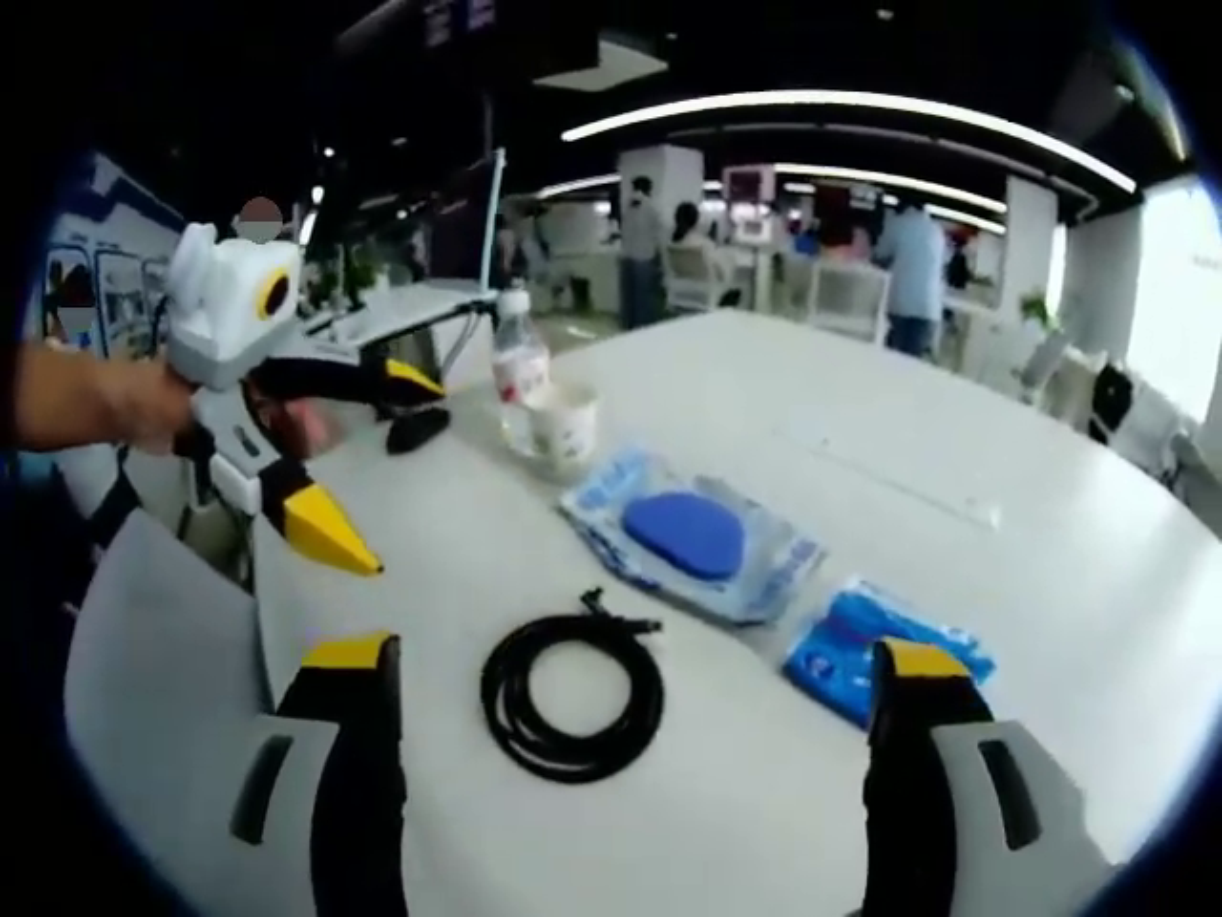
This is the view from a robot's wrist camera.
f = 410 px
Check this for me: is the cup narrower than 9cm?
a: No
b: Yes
b
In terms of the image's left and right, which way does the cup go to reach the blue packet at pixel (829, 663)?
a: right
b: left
a
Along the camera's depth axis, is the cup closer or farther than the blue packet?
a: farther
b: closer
a
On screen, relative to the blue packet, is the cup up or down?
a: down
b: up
b
